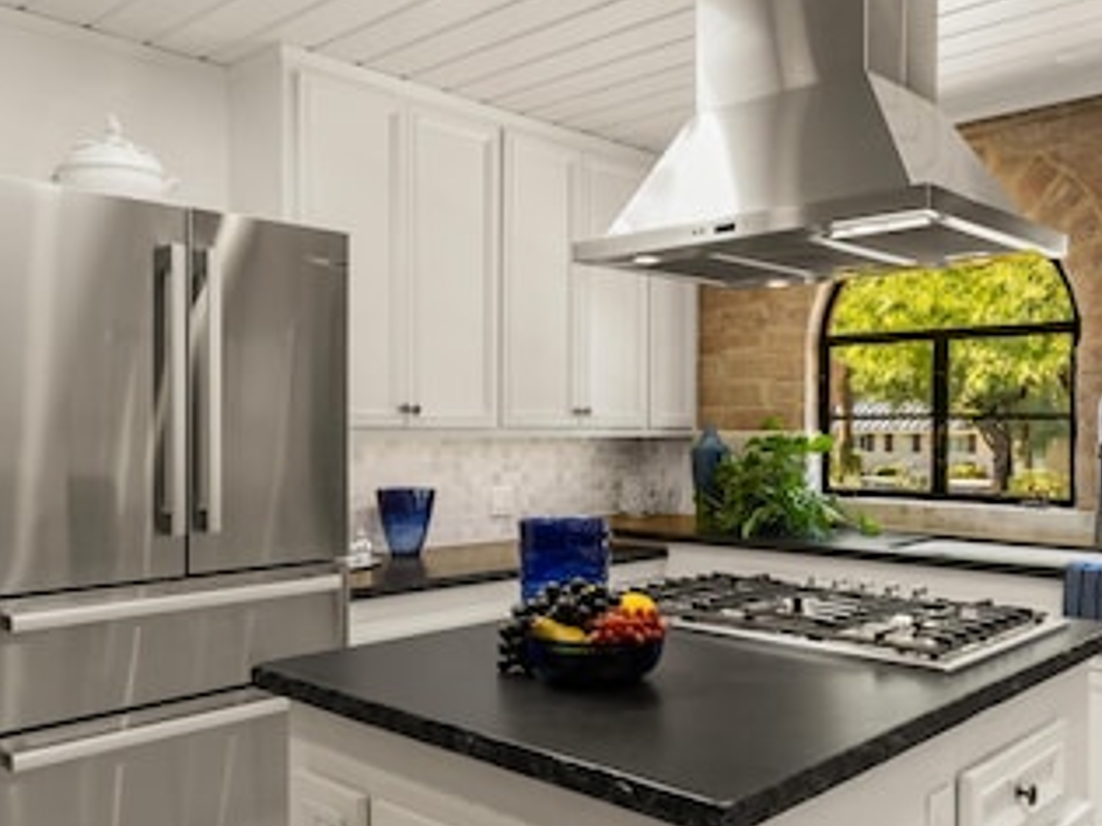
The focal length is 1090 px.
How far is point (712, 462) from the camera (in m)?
4.285
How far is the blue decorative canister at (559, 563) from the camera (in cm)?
204.9
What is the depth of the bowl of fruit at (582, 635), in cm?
164.5
